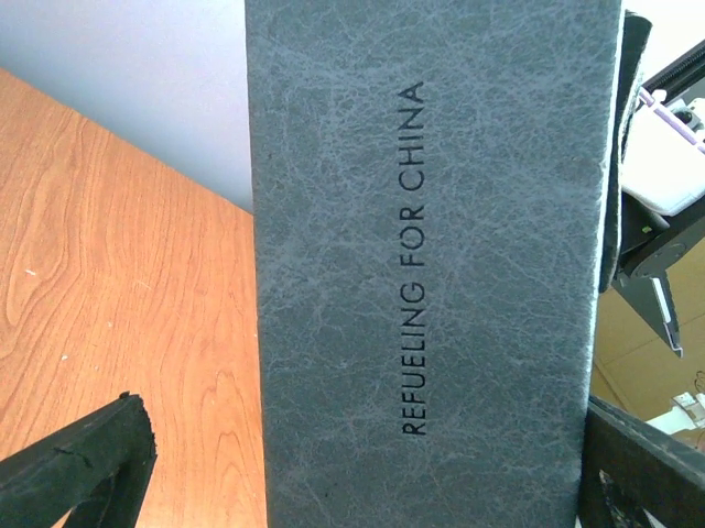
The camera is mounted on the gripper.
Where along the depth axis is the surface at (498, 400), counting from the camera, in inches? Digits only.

3.3

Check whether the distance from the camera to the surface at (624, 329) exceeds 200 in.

No

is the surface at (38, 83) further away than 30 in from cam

No

